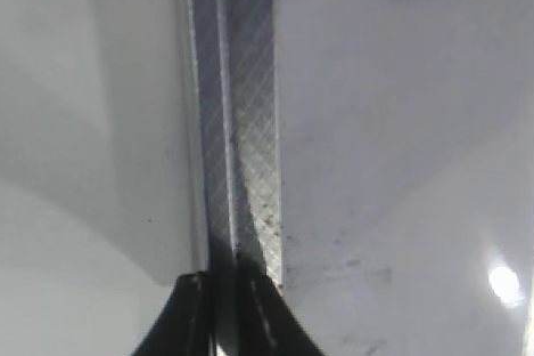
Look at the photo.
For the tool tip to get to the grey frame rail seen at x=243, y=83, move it 0.003 m right, 0.053 m up and 0.005 m forward.
